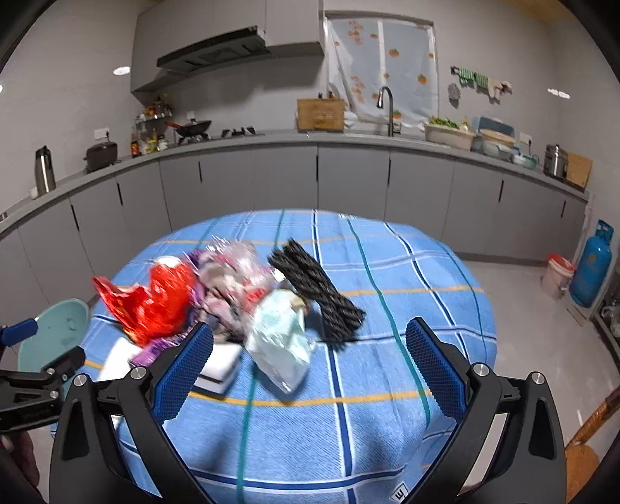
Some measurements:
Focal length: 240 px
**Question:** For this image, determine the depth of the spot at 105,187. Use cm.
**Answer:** 106.5 cm

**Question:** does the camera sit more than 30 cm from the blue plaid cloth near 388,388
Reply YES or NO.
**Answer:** NO

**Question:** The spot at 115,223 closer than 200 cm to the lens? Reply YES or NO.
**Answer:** YES

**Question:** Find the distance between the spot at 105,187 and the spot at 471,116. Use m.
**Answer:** 2.773 m

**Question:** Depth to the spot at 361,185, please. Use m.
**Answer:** 1.388 m

